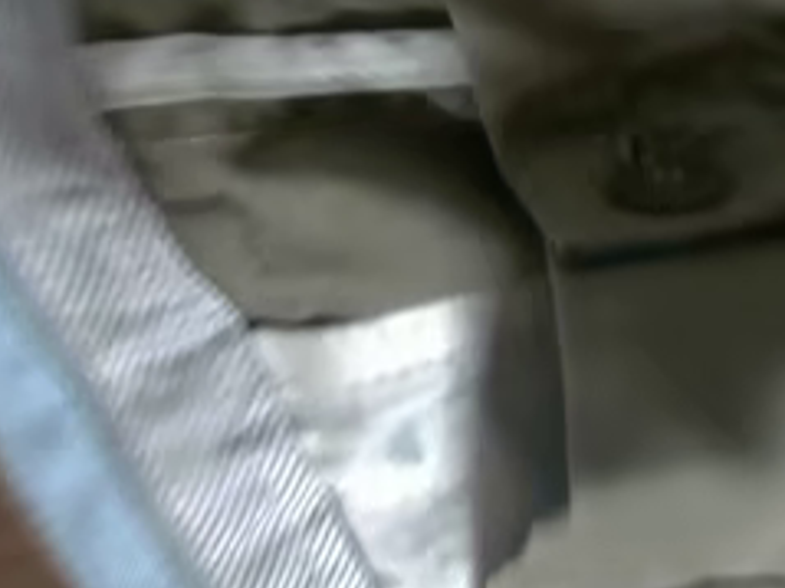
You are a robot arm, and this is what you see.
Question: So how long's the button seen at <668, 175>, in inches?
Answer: It comes to about 0.7 inches.

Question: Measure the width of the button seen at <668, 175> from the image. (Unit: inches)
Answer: 0.5 inches, roughly.

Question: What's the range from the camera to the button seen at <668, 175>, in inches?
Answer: 6.0 inches from the camera.

